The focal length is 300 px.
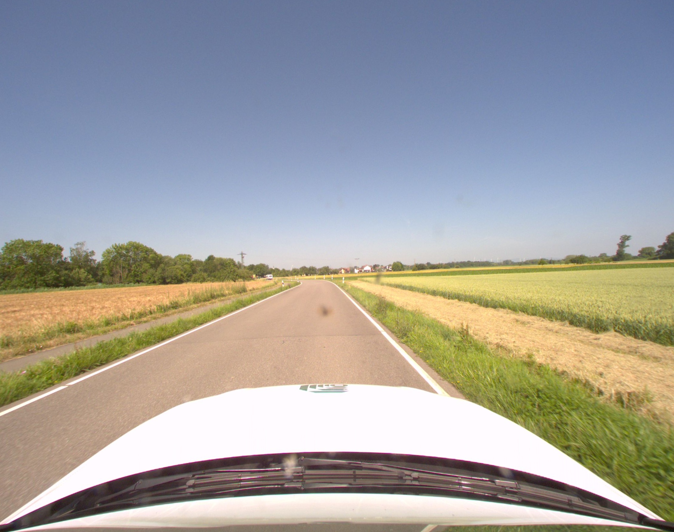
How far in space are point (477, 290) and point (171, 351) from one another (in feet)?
57.9

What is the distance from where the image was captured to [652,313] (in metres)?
8.63

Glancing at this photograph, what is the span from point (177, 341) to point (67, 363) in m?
2.49

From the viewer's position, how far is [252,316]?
37.5ft

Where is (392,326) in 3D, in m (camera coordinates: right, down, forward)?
(1.44, 1.59, 7.95)

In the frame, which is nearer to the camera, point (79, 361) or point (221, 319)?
point (79, 361)

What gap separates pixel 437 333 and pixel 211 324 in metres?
7.26

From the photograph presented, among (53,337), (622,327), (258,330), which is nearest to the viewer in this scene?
(258,330)

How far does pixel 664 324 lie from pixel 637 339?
64 cm

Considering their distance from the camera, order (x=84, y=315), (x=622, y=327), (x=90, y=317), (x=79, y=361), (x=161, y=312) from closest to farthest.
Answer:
(x=79, y=361) < (x=622, y=327) < (x=90, y=317) < (x=84, y=315) < (x=161, y=312)

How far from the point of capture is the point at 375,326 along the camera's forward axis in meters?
8.34

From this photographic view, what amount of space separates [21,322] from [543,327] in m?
19.4

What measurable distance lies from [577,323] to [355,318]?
7250 millimetres

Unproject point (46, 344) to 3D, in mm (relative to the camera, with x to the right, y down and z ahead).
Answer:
(-8625, 2309, 8189)

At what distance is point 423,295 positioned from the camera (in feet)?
75.5

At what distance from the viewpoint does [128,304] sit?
56.2ft

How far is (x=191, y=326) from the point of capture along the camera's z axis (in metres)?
9.24

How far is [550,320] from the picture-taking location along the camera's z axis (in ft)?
37.2

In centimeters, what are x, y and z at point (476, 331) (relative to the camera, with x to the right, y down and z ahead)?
(404, 190, 886)

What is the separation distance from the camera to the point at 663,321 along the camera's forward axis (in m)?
7.78

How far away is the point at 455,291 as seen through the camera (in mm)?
19632

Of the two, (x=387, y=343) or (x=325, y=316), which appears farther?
(x=325, y=316)

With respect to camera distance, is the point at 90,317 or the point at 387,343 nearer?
the point at 387,343
